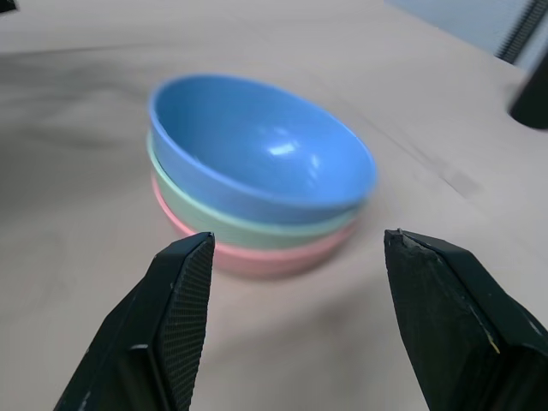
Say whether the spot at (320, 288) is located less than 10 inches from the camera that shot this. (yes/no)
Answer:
Yes.
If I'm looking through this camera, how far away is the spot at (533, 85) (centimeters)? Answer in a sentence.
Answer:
The camera sees the spot at (533, 85) at a depth of 41.8 centimeters.
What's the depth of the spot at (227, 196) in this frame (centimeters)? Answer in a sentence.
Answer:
The camera is separated from the spot at (227, 196) by 16.8 centimeters.
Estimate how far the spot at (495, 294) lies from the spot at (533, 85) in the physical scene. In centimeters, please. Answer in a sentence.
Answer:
distance from the spot at (533, 85) to the spot at (495, 294) is roughly 48.7 centimeters
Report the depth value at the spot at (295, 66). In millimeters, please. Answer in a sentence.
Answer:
In this image, the depth of the spot at (295, 66) is roughly 450 millimeters.
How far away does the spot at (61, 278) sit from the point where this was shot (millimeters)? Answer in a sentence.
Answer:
The camera is separated from the spot at (61, 278) by 200 millimeters.
